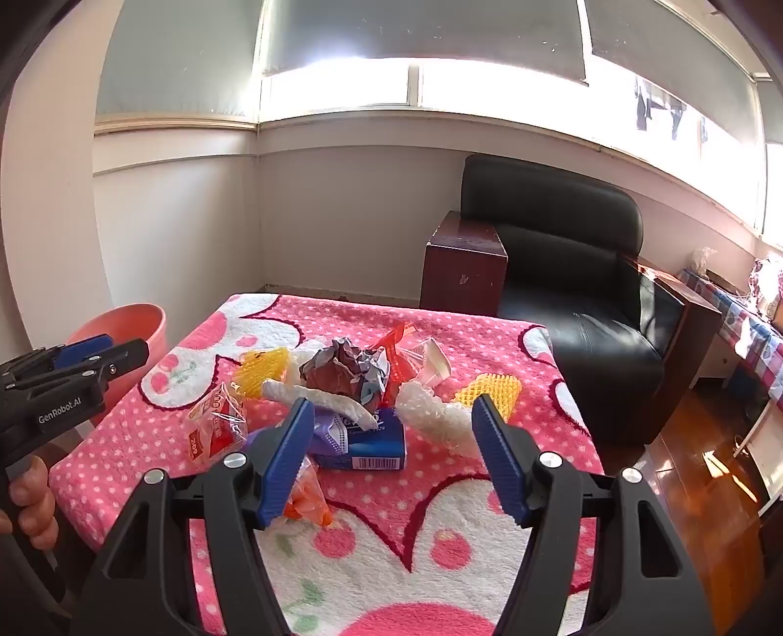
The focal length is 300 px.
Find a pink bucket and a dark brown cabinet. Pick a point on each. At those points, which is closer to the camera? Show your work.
Pink bucket: at (142, 322), depth ≈ 39.8 cm
Dark brown cabinet: at (465, 263), depth ≈ 62.6 cm
Depths: 39.8 < 62.6
Closer to the camera: pink bucket
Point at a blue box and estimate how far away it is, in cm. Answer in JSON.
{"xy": [377, 445], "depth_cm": 22.1}
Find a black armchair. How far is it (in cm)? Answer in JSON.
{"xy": [563, 273], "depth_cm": 97.5}
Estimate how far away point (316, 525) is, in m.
0.176
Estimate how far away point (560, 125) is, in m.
1.008
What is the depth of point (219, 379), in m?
0.307
